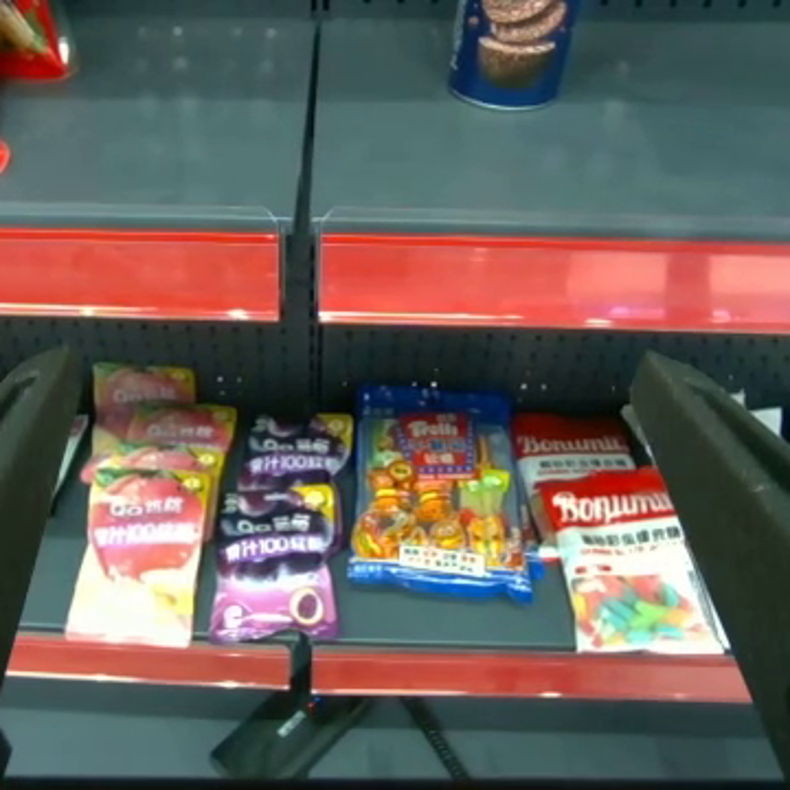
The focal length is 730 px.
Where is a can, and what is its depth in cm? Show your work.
Position in the image: (518, 47)
Opposite edges: (453, 54), (567, 54)
Span in the image = 567 − 453 = 114 px
Real span ≈ 6.2 cm
Depth = focal length × real span ÷ span in the image = 730 × 6.2 ÷ 114 = 39.7 cm
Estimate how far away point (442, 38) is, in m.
0.496
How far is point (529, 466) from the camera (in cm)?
72.2
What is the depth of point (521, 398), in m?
0.789
